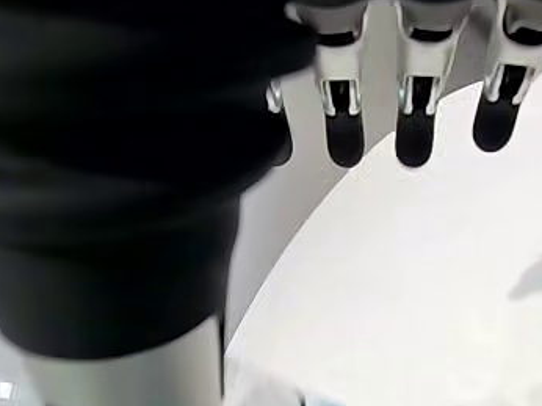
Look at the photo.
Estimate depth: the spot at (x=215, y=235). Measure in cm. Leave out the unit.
6.2
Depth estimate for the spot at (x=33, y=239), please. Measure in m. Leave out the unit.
0.053
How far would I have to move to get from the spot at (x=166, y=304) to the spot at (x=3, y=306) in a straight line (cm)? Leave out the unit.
1.8
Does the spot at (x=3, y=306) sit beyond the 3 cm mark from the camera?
Yes.
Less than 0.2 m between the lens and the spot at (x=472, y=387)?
No.
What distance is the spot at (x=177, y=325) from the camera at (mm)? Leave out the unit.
63
